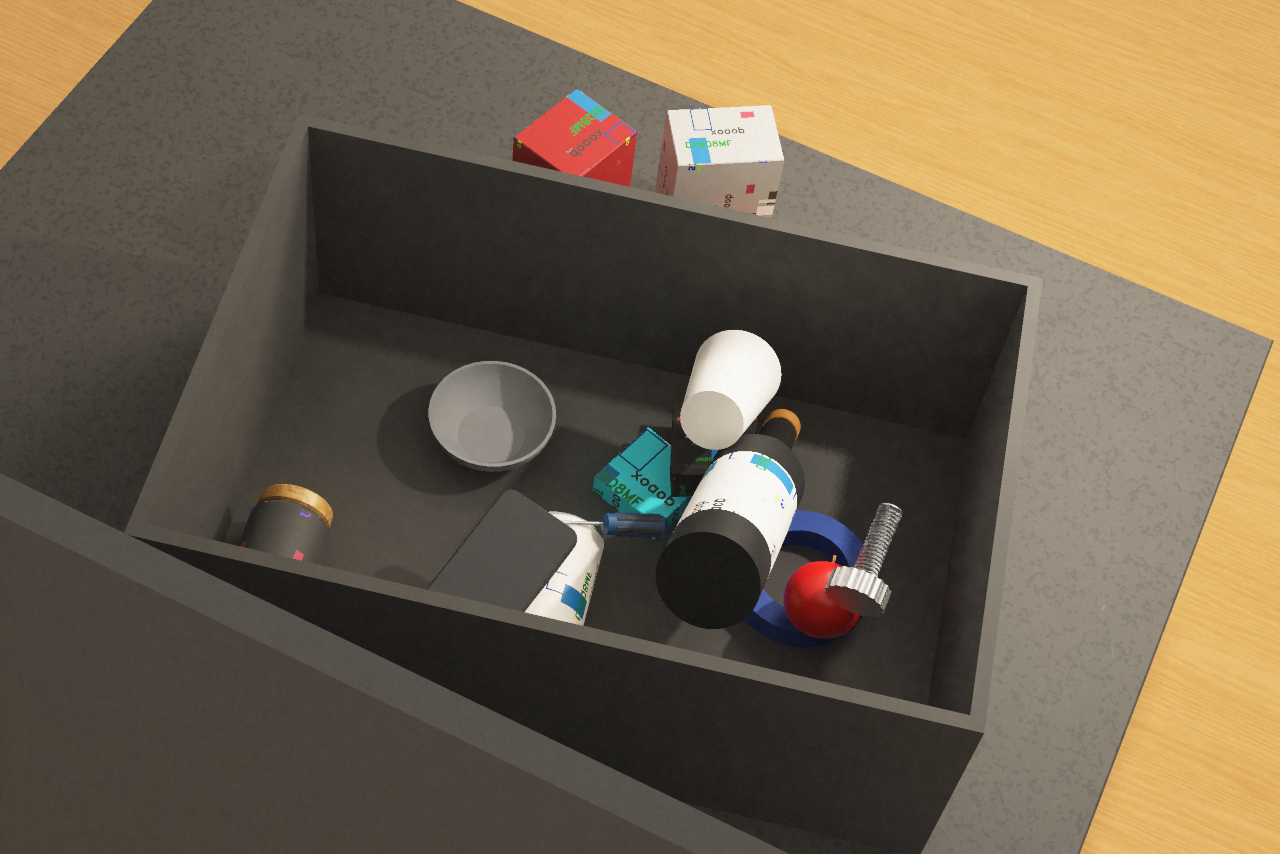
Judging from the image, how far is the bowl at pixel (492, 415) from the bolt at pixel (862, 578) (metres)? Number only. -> 0.37
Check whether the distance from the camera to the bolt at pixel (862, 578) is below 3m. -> yes
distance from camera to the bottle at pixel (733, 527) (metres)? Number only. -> 1.46
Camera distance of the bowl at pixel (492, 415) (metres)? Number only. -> 1.75
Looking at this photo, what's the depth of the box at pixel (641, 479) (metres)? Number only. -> 1.71
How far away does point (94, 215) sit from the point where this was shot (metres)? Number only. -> 1.84
